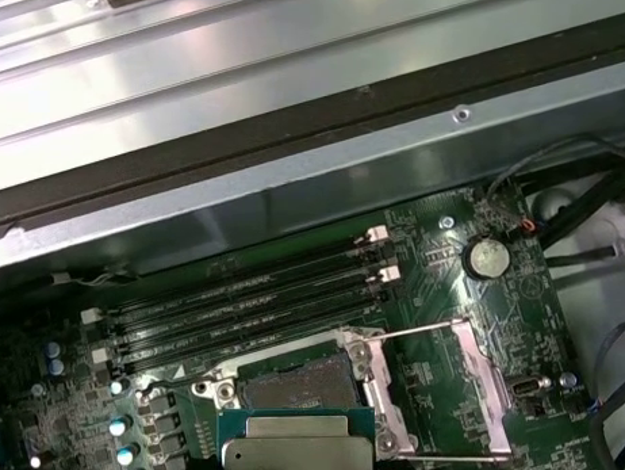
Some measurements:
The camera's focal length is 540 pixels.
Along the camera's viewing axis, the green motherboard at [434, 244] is 286 millimeters out.
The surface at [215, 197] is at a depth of 131 millimeters.
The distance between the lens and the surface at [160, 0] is 317 millimeters.
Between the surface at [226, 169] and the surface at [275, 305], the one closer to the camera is the surface at [226, 169].
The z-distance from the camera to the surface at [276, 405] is 265 millimeters.
